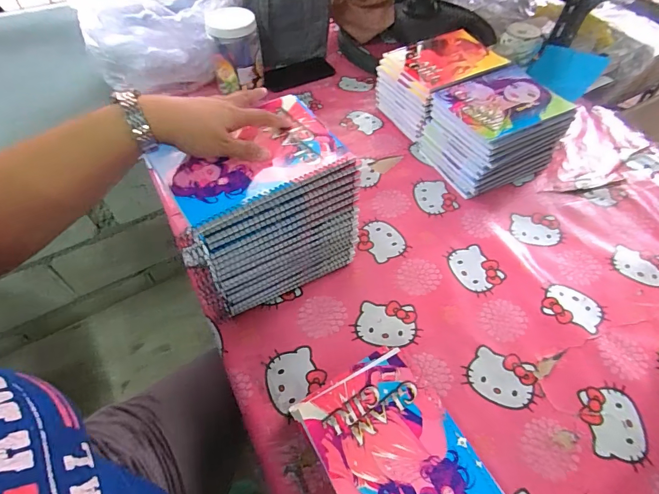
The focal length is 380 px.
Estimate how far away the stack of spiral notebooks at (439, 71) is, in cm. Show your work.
Edge pixels: (381, 112), (472, 36)
Actual size ≈ 24.2 cm
Size in pixels = √((472 - 381)² + (112 - 36)²) = 119 px
Depth = focal length × actual size / size in pixels = 380 × 24.2 / 119 = 77.3 cm
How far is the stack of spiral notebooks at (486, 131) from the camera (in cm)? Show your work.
Edge pixels: (421, 156), (572, 103)
Actual size ≈ 29.1 cm
Size in pixels = √((572 - 421)² + (156 - 103)²) = 160 px
Depth = focal length × actual size / size in pixels = 380 × 29.1 / 160 = 69.1 cm
